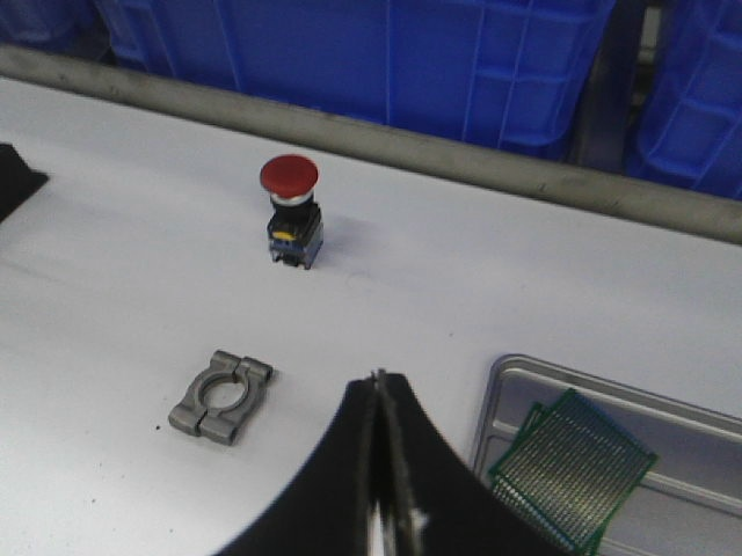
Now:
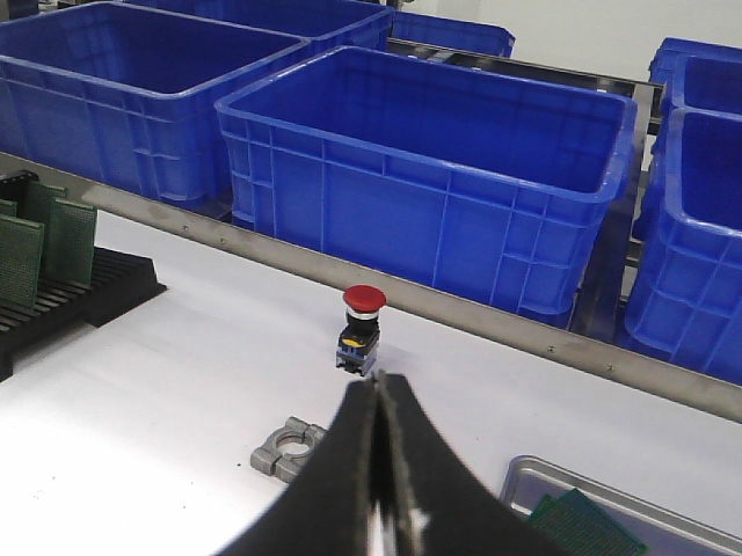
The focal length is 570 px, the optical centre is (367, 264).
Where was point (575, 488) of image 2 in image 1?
[571, 387]
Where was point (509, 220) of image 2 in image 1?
[481, 23]
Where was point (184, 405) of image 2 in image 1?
[84, 352]
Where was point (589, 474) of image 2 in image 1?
[588, 366]
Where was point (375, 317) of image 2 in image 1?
[309, 198]
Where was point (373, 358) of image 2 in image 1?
[318, 242]
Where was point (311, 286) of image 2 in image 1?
[234, 141]
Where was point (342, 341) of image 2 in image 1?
[272, 234]
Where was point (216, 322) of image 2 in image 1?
[115, 218]
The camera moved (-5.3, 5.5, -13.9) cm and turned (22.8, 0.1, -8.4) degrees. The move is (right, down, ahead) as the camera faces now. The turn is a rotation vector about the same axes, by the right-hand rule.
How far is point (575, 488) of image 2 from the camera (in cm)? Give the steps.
Match in image 1: (571, 387)
Lens distortion: small
With the camera's turn undone = (571, 387) rotated by (-22.8, -0.1, 8.4) degrees = (569, 700)
Shift in y = 700 − 488 = 212 px
Pixels from centre = 700 − 264 = 436 px
Depth = (focal length × move down − pixels from centre × move ahead) ÷ shift = (570 × 5.5 − 436 × (-13.9)) ÷ 212 = (3135 − (-6060.4)) ÷ 212 = 9195.4 ÷ 212 = 43.4 cm
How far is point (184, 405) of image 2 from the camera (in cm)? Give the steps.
Match in image 1: (84, 352)
Lens distortion: small
With the camera's turn undone = (84, 352) rotated by (-22.8, -0.1, 8.4) degrees = (13, 561)
Shift in x = 13 − 184 = -171 px
Pixels from centre = 13 − 367 = -354 px
Depth = (focal length × move right − pixels from centre × move ahead) ÷ shift = (570 × (-5.3) − (-354) × (-13.9)) ÷ (-171) = (-3021 − 4920.6) ÷ (-171) = -7941.6 ÷ (-171) = 46.4 cm
